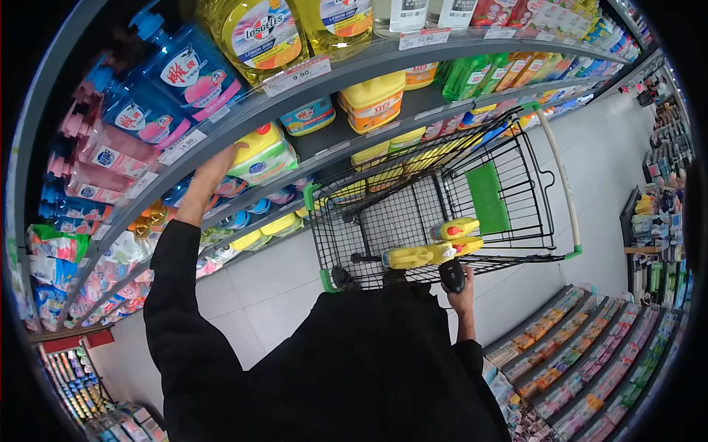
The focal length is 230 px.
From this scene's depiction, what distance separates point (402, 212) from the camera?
3.297 feet

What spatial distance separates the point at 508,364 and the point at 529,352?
182 mm

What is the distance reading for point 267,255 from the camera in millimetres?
1366

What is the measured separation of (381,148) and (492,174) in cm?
43.1

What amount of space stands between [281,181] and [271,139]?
222 mm

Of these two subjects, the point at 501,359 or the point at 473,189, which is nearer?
the point at 473,189

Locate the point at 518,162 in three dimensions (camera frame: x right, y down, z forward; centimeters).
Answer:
(54.7, -18.4, 60.5)

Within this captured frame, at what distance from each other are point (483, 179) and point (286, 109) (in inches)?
29.19

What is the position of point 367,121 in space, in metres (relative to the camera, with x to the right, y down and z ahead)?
(0.030, -0.243, 0.544)

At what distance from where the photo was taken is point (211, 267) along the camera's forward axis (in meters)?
1.247

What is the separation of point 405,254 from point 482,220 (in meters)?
0.350

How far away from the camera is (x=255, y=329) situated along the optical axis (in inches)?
55.19

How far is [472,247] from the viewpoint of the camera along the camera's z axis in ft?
2.589

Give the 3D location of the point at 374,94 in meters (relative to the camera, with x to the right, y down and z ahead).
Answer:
(0.040, -0.261, 0.433)

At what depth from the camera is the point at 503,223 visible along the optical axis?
0.719 m

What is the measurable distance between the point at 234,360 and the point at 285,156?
443mm

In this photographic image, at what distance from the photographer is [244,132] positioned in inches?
12.65

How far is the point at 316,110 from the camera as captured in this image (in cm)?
52.1

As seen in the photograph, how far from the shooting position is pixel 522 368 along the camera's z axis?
2.897ft
